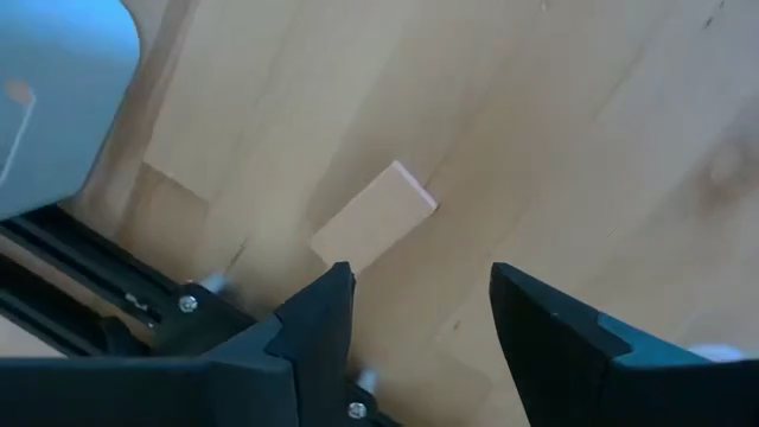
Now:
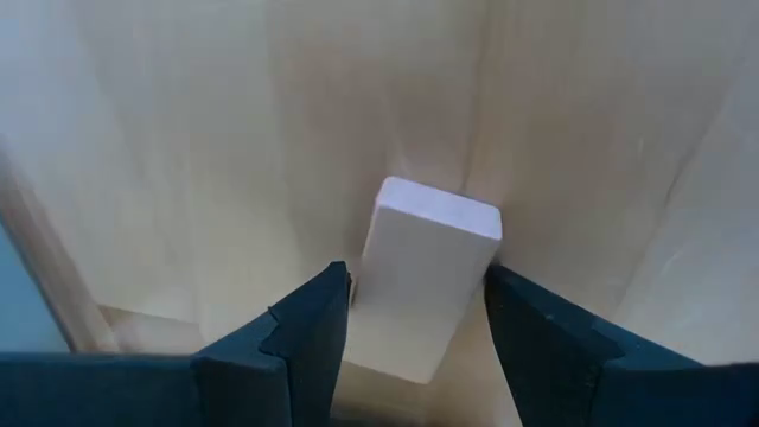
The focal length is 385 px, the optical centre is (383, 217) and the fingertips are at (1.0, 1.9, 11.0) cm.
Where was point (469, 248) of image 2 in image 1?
[419, 208]
